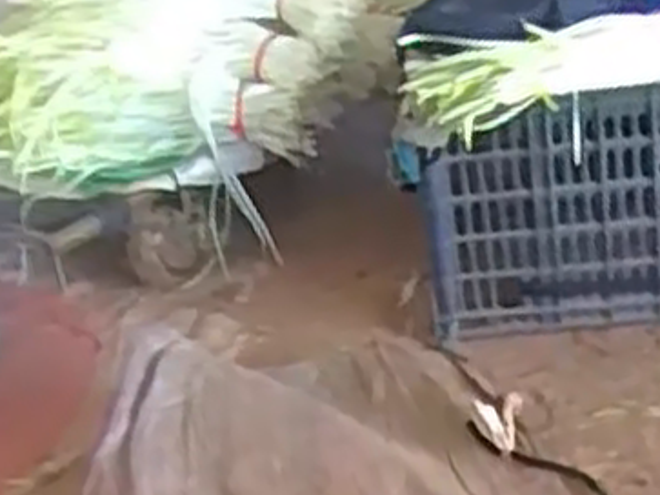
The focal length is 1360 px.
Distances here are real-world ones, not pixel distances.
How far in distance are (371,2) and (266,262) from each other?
0.407 m

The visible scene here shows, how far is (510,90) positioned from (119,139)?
2.083ft

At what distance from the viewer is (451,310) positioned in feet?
5.576

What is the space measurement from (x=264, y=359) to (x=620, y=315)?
0.451 m

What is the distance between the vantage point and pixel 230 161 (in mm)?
1981

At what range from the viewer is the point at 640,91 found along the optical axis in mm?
1631

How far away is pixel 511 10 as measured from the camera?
1786 mm

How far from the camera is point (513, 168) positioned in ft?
5.316

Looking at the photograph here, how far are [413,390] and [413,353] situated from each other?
0.061 meters

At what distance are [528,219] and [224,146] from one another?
512mm

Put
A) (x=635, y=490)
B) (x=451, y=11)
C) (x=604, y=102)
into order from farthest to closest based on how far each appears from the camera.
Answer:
(x=451, y=11), (x=604, y=102), (x=635, y=490)

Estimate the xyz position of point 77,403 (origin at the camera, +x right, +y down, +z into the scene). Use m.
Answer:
(-0.319, 0.197, 1.742)

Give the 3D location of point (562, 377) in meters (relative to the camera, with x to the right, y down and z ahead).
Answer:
(0.273, 0.152, 1.580)

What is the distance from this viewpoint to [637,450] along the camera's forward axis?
55.47 inches

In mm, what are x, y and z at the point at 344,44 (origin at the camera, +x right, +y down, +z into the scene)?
(22, -289, 1969)

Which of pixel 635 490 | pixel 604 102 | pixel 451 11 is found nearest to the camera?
pixel 635 490

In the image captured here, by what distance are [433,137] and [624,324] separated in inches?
13.12

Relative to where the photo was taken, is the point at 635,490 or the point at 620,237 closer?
the point at 635,490

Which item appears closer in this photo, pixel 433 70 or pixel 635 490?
pixel 635 490

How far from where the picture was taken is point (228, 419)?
4.608 ft

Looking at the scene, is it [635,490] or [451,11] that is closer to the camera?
[635,490]

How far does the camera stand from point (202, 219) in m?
1.976

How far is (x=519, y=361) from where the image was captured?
5.326 ft
